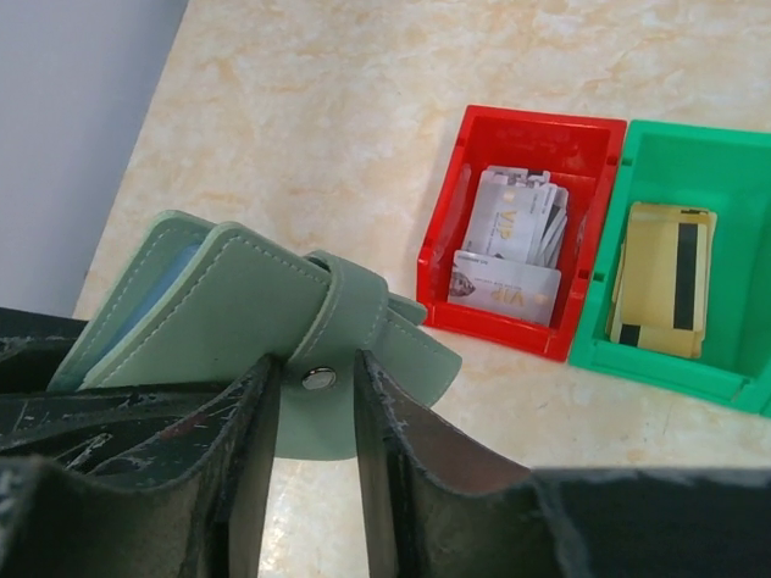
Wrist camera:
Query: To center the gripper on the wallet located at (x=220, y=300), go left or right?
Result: The wallet located at (x=220, y=300)? left.
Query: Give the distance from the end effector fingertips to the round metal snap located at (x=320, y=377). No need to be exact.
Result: 5 millimeters in a straight line.
